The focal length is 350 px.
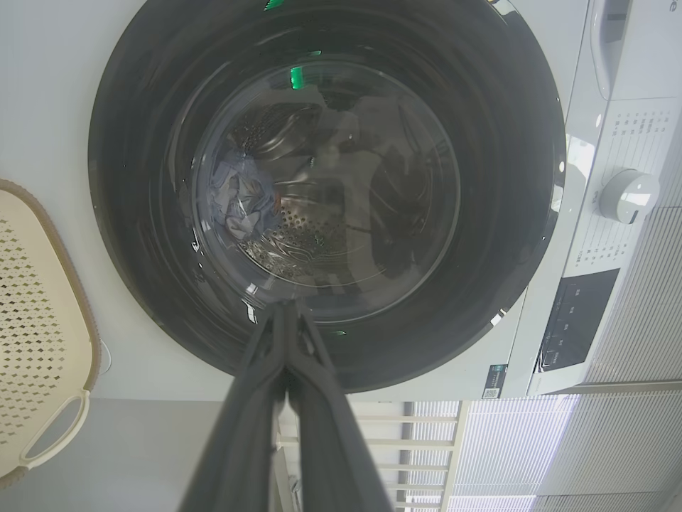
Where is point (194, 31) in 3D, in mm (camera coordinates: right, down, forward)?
(-126, -195, 292)

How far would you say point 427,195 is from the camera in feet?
1.30

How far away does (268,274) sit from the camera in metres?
0.46

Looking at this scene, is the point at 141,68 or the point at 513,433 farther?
the point at 513,433

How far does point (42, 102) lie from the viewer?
1.080 ft

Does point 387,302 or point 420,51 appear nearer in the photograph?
point 420,51

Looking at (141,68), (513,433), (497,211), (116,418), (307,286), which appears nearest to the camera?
(141,68)

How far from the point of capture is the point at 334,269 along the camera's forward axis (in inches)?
17.56

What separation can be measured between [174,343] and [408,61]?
1.455 ft

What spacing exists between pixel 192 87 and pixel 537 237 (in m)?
0.36

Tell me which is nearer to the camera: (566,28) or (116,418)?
(566,28)

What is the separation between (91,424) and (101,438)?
48 mm

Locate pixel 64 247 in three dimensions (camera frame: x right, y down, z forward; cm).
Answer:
(-34.9, -1.1, 39.7)

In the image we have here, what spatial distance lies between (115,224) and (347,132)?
0.893 feet

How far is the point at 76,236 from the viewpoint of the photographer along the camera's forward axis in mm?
393

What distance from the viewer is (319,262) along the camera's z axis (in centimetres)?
44.7

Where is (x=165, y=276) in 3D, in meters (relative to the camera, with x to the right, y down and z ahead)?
(-0.204, 0.024, 0.383)

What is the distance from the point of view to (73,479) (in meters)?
0.53

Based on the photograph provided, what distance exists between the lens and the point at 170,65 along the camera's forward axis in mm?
301

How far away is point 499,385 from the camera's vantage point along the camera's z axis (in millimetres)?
502

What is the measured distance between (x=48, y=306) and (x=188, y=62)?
369 millimetres

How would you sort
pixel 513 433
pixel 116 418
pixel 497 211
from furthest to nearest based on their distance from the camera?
1. pixel 513 433
2. pixel 116 418
3. pixel 497 211

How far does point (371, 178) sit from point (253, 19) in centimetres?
19.2
